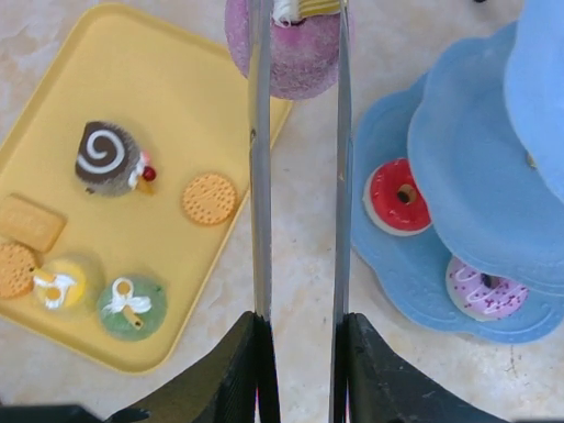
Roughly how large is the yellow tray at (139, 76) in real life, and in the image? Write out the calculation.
True size ≈ 30.9 cm
Edges: (40, 333), (186, 32)
Apparent size = √((186 - 40)² + (333 - 32)²) = 335 px
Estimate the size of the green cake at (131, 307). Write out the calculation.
True size ≈ 5.4 cm
Edges: (97, 307), (166, 307)
Apparent size = 166 - 97 = 69 px
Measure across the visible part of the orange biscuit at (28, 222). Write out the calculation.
True size ≈ 3.5 cm
Edges: (19, 242), (36, 205)
Apparent size = √((36 - 19)² + (242 - 205)²) = 41 px
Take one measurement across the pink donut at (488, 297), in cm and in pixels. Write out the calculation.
True size ≈ 6.1 cm
Edges: (447, 280), (517, 309)
Apparent size = √((517 - 447)² + (309 - 280)²) = 76 px
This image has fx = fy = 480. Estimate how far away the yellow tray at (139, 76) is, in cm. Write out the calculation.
Depth = focal length · true size / apparent size = 480 · 30.9 / 335 = 44.3 cm
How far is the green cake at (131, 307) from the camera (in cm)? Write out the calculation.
Depth = focal length · true size / apparent size = 480 · 5.4 / 69 = 37.6 cm
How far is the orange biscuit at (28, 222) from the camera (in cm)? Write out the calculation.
Depth = focal length · true size / apparent size = 480 · 3.5 / 41 = 41.0 cm
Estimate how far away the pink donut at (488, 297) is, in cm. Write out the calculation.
Depth = focal length · true size / apparent size = 480 · 6.1 / 76 = 38.5 cm
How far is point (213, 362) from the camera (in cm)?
10.3
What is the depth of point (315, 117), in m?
0.454
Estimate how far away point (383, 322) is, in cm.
42.2
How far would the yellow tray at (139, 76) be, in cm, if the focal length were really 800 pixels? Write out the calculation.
Depth = focal length · true size / apparent size = 800 · 30.9 / 335 = 73.8 cm
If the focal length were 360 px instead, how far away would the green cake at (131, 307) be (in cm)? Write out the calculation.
Depth = focal length · true size / apparent size = 360 · 5.4 / 69 = 28.2 cm
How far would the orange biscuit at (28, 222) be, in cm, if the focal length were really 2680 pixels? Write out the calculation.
Depth = focal length · true size / apparent size = 2680 · 3.5 / 41 = 228.8 cm
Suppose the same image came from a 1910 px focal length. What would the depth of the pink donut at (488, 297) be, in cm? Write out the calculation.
Depth = focal length · true size / apparent size = 1910 · 6.1 / 76 = 153.3 cm
